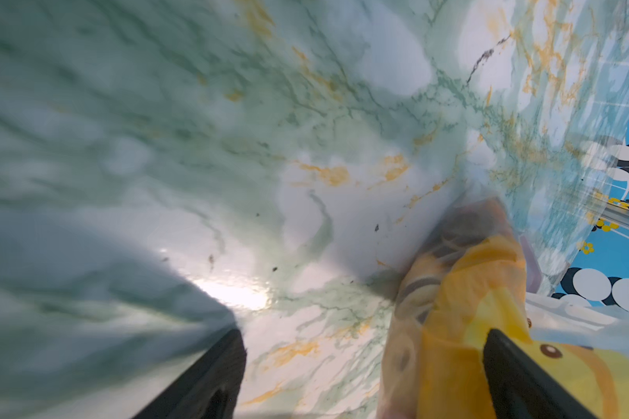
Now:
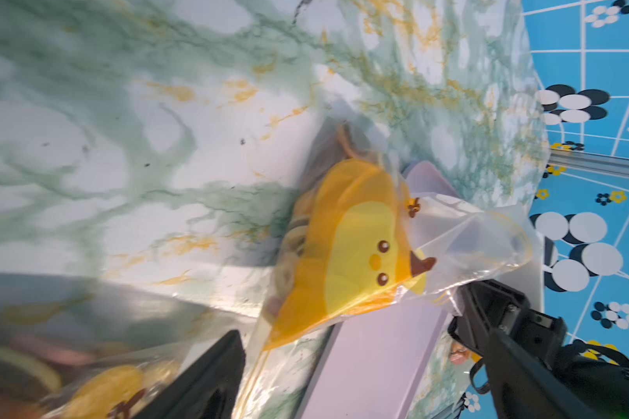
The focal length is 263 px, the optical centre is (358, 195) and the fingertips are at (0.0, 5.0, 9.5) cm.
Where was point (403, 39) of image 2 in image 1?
[549, 97]
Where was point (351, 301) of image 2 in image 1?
out of view
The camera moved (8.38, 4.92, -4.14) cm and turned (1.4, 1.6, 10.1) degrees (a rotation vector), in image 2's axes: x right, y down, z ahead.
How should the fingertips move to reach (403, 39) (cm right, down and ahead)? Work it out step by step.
Same point in image 1: (549, 97)
Lens distortion: small
Corrected for the turn = (549, 97) rotated by (-1.4, -1.6, -10.1) degrees = (517, 76)
Parallax in x = 517 - 403 = 114 px
Pixels from centre = 517 - 358 = 159 px
Depth = (focal length * move right - pixels from centre * move ahead) / parallax = (263 * 8.38 - 159 * (-4.14)) / 114 = (2203.94 - (-658.26)) / 114 = 2862.2 / 114 = 25.1 cm
Right of the camera ~ 4.2 cm
Down from the camera ~ -14.0 cm
Offset = (right, down, depth) - fingertips = (4.2, -14.0, 25.1) - (0.0, 5.0, 9.5) = (4.2, -19.0, 15.6) cm
If I closed now, would that point be between the fingertips? no
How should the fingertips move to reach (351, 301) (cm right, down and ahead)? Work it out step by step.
Same point in image 1: out of view, so can't triangulate
Estimated depth ~ 15.5 cm
Right of the camera ~ -0.4 cm
Down from the camera ~ 5.9 cm
Offset = (right, down, depth) - fingertips = (-0.4, 5.9, 15.5) - (0.0, 5.0, 9.5) = (-0.4, 0.9, 6.0) cm
If I closed now, would that point be between the fingertips? no
